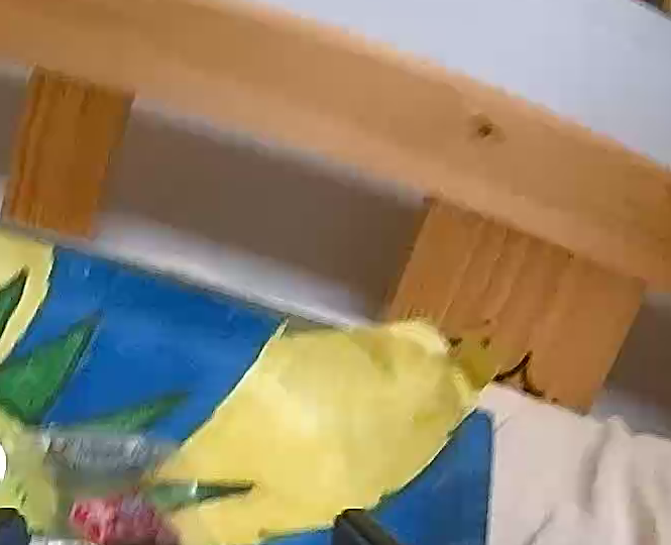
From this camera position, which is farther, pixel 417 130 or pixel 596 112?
pixel 596 112

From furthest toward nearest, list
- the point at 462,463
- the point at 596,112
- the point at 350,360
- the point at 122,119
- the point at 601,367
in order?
the point at 596,112
the point at 601,367
the point at 122,119
the point at 350,360
the point at 462,463

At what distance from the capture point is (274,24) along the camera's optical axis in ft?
1.021

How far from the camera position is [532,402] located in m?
0.329

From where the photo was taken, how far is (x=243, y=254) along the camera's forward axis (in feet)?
1.182

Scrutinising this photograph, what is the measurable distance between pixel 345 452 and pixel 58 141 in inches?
7.36

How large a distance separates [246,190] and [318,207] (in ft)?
0.112

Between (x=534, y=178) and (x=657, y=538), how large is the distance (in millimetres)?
161

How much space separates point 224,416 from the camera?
0.920 feet

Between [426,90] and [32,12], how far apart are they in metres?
0.176

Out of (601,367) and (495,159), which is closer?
(495,159)

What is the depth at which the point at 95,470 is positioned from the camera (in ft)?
0.731

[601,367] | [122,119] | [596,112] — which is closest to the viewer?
[122,119]

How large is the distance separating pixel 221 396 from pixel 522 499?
12.2cm

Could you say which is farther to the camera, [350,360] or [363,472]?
[350,360]

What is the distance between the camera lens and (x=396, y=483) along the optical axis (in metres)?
0.262

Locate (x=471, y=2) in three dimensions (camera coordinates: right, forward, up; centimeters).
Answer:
(7.6, 37.8, 14.1)

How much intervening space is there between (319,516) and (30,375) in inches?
4.74

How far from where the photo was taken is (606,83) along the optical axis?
1.276 feet

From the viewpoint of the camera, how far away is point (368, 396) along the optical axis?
29.0 cm

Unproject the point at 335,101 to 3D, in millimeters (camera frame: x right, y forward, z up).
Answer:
(2, 320, 73)

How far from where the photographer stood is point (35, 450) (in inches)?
9.37

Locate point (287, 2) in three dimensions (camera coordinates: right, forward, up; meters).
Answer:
(-0.021, 0.374, 0.140)
